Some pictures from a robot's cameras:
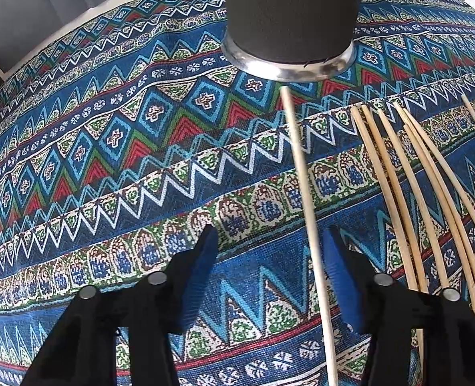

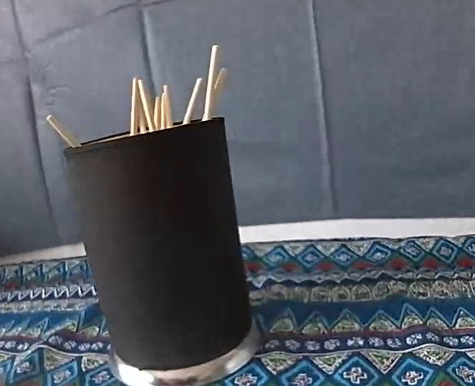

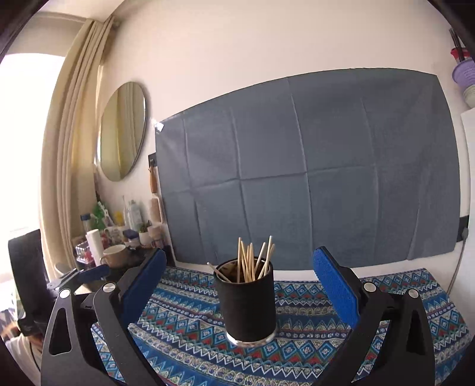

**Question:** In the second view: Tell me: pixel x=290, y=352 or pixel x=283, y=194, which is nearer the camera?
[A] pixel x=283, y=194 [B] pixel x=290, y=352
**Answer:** B

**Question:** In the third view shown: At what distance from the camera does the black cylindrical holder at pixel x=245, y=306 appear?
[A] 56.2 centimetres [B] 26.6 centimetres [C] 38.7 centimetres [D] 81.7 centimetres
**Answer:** B

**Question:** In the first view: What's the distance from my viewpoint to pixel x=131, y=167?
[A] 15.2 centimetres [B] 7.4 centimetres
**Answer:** A

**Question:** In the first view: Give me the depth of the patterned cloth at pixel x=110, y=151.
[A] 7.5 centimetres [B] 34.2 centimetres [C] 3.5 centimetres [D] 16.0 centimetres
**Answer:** D

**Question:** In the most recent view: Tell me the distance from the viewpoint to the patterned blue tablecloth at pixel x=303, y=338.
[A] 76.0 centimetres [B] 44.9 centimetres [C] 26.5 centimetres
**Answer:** C

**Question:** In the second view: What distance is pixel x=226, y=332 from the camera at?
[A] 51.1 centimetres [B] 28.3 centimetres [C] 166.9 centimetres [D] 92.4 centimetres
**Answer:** B

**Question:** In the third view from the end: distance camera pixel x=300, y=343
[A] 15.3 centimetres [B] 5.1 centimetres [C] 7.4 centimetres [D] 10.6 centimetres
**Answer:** D

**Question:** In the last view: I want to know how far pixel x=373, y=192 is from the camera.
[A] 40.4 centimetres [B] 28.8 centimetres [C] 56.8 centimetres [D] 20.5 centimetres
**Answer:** A

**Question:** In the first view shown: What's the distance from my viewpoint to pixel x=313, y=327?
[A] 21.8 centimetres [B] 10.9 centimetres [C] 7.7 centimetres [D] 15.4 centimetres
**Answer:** B

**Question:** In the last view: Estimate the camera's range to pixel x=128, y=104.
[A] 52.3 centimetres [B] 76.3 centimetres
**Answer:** B

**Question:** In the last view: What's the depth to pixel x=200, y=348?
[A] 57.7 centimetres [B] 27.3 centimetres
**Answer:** B

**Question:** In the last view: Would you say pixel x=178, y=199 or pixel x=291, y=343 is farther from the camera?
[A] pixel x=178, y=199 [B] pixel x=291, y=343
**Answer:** A

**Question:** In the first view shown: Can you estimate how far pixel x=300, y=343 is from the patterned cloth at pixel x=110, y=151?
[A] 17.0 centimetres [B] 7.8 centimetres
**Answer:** A

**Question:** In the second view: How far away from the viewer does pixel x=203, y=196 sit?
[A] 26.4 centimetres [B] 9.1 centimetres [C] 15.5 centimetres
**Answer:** A

